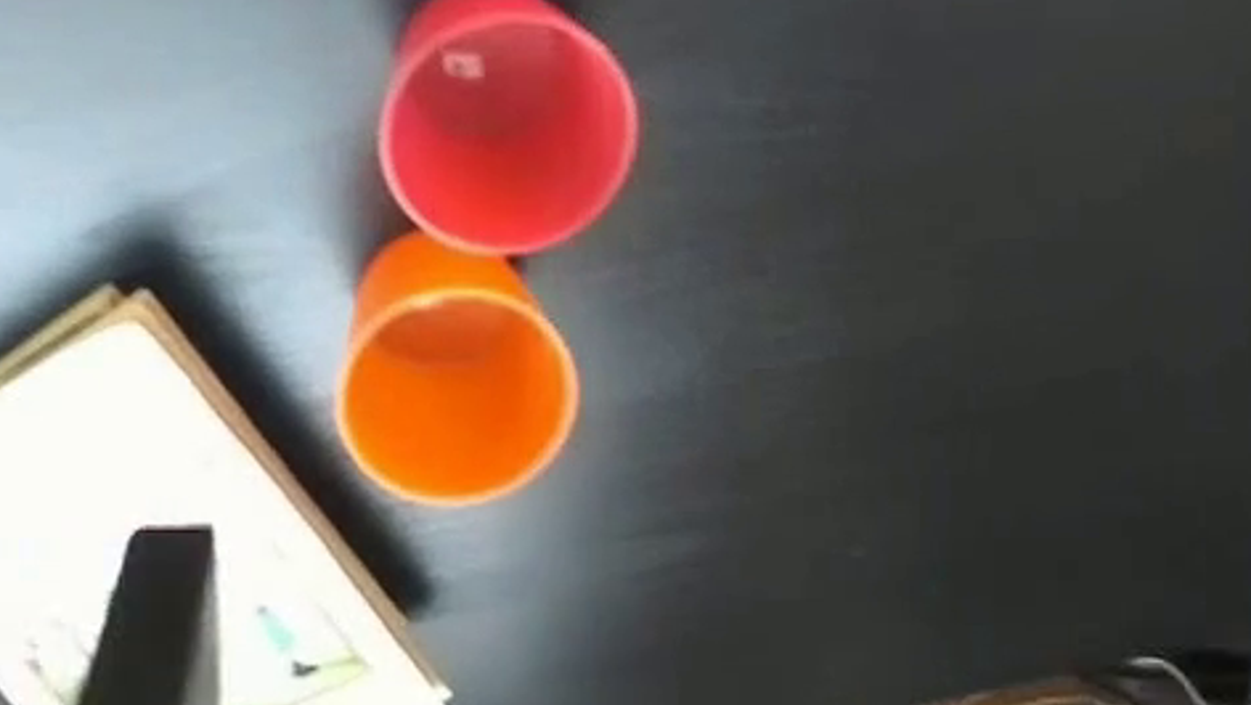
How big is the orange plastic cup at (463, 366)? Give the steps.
Physical size ≈ 8.2 cm
Endpoints: (437, 502), (486, 255)
Size in pixels = √((486 - 437)² + (502 - 255)²) = 252 px
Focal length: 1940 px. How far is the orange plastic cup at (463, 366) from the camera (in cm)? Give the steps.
Distance = focal length × physical size / size in pixels = 1940 × 8.2 / 252 = 63.1 cm
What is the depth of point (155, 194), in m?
0.68
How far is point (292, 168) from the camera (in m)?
0.68
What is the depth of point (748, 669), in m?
0.77
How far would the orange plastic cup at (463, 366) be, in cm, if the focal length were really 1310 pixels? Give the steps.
Distance = focal length × physical size / size in pixels = 1310 × 8.2 / 252 = 42.6 cm
